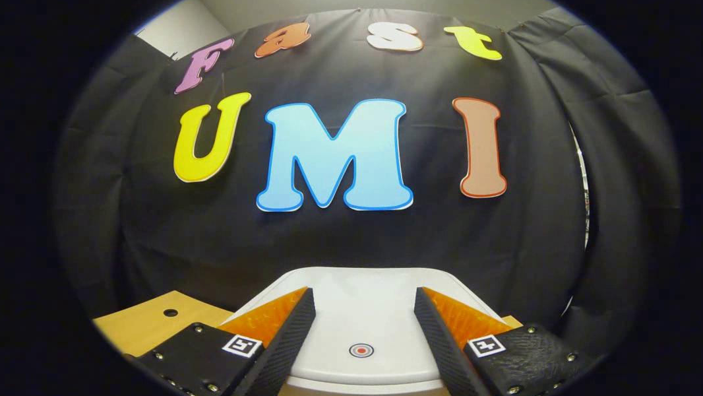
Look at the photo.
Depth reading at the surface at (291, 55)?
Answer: 20.0 inches
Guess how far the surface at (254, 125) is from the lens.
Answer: 19.0 inches
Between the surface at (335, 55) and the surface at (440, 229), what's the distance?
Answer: 24.8 inches
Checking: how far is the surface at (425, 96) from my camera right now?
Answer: 17.6 inches
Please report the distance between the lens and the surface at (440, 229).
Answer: 17.5 inches
